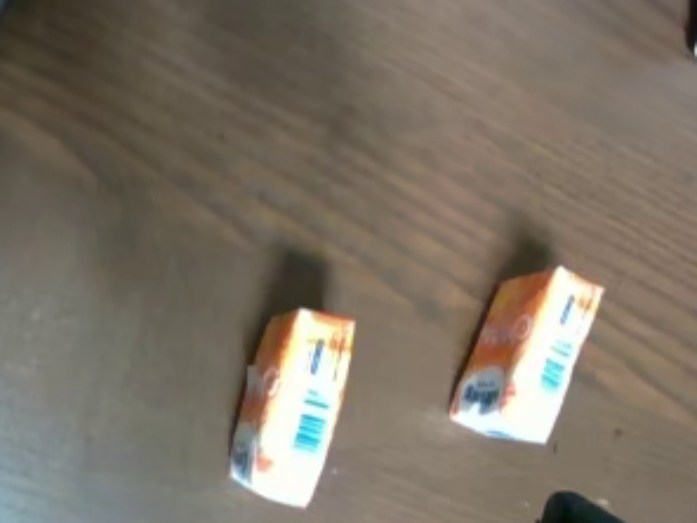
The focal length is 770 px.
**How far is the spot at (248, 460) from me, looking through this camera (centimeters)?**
30.1

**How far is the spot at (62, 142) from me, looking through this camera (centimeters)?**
32.5

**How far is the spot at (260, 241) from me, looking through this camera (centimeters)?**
35.5

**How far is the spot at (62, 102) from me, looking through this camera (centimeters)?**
32.7

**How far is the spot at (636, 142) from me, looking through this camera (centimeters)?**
44.6

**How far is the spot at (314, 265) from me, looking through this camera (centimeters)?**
36.4

